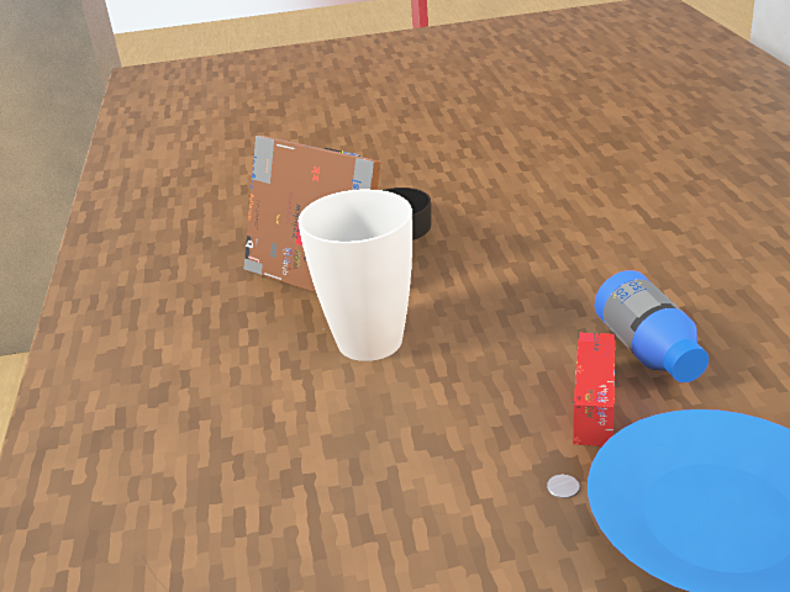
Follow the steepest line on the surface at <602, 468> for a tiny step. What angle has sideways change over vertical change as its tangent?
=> Approx. 61°.
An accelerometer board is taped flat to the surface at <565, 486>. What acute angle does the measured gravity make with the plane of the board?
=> Approx. 90°.
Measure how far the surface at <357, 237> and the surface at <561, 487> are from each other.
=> Approx. 10.8 inches.
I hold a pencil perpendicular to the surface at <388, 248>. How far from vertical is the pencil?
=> Approx. 88°.
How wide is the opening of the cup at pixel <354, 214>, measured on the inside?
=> Approx. 3.3 inches.
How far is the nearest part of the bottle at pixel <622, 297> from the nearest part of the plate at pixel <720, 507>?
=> Approx. 1.6 inches.
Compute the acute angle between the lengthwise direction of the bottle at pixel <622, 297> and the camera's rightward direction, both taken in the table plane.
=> Approx. 73°.
